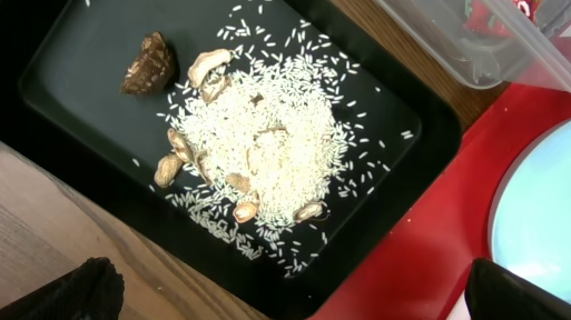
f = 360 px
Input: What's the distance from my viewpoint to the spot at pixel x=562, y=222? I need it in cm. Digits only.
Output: 28.1
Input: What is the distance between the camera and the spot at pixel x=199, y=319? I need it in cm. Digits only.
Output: 30.0
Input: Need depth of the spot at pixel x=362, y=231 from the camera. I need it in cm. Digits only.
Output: 26.4
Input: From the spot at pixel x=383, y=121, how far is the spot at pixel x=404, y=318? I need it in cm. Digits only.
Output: 16.8
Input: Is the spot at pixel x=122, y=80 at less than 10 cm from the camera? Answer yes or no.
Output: No
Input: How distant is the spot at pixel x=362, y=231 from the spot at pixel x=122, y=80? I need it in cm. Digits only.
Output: 20.0
